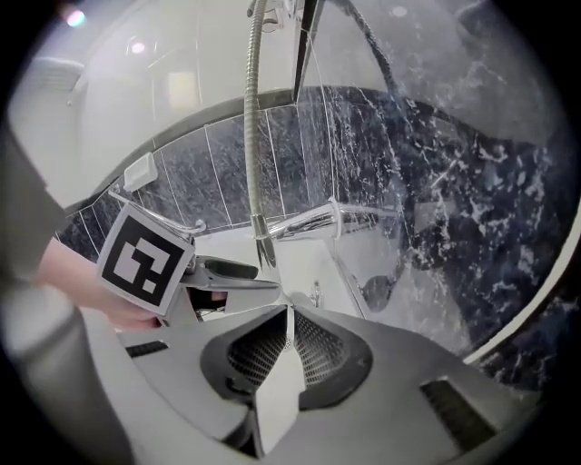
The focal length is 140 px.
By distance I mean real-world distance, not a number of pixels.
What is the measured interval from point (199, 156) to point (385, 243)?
61.8 cm

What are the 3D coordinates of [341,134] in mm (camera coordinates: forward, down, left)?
(133, -117, -58)

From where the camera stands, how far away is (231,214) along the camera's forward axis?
0.54 meters

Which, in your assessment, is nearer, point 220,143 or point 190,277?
point 190,277

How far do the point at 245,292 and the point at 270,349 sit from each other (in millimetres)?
80

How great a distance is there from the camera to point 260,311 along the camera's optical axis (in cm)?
9.3

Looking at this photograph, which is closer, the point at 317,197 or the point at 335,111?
the point at 335,111

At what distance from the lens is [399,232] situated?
0.259ft

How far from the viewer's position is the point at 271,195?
0.51m

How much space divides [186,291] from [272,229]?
0.16 meters

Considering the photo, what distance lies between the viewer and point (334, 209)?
21.4 centimetres

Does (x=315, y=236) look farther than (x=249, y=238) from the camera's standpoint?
No

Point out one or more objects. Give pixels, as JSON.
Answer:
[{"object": "hose", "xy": [251, 118]}]

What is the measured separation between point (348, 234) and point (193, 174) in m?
0.59

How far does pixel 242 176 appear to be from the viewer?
473 millimetres

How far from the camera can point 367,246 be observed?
131mm

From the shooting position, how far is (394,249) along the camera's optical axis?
0.285 ft

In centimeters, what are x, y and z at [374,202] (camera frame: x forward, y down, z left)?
(10.5, -2.9, -7.1)
